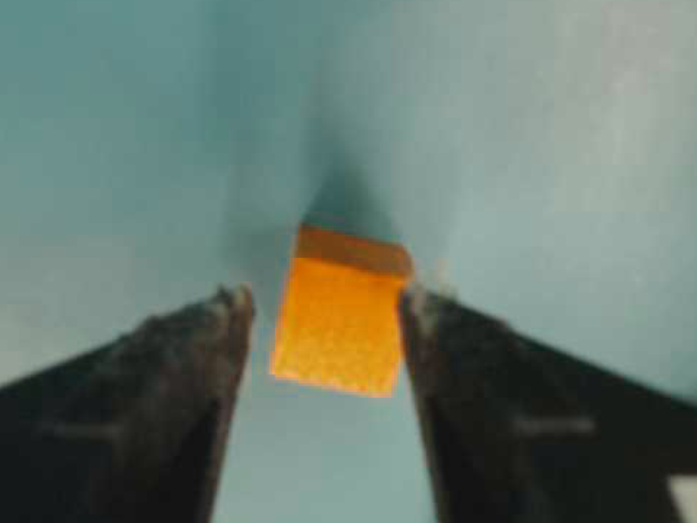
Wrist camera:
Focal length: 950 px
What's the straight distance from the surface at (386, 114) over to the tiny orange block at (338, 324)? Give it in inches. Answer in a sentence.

It comes to 1.8 inches.

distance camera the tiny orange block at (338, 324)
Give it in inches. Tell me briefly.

Looks like 7.0 inches.

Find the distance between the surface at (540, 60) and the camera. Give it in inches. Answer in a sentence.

I'd say 7.6 inches.

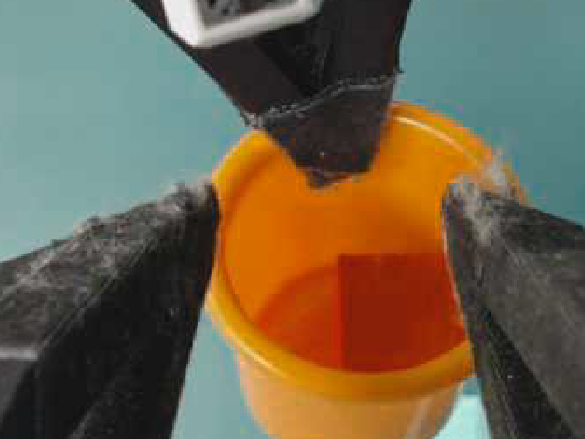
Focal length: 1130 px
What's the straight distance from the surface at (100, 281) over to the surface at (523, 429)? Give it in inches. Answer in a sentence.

It comes to 1.9 inches.

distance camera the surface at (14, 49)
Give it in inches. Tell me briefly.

Looks like 16.3 inches.

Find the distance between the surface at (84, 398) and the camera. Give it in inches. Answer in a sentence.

I'd say 4.2 inches.

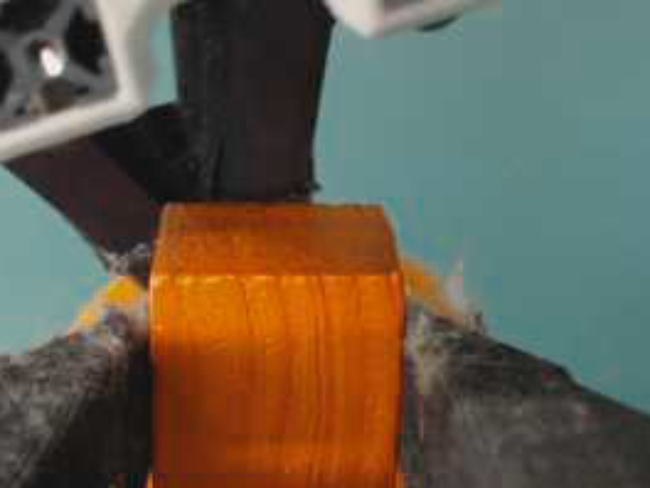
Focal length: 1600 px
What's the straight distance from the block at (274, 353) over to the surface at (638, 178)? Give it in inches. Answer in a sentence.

It comes to 8.9 inches.

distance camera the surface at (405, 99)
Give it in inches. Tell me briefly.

Looks like 14.8 inches.

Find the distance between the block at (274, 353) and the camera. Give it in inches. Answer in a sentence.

I'd say 5.6 inches.

